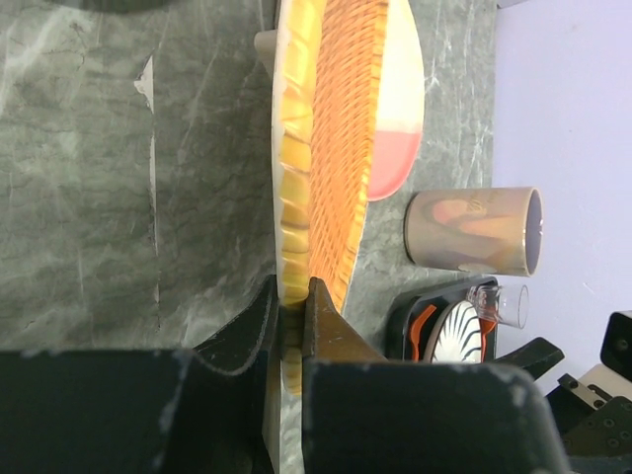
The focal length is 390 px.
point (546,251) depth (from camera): 64 cm.
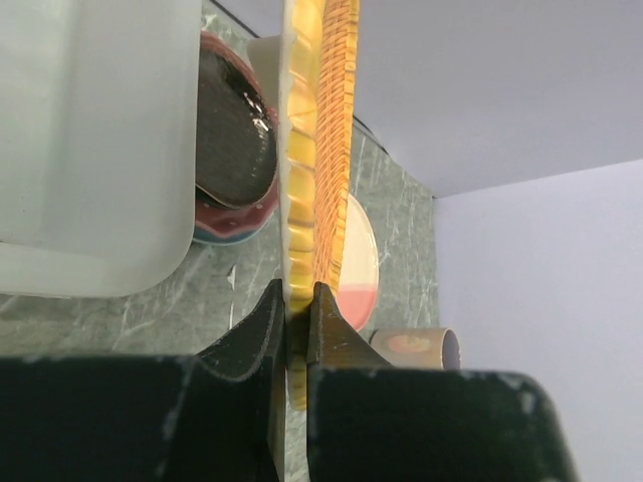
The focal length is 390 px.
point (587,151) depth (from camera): 72 cm.
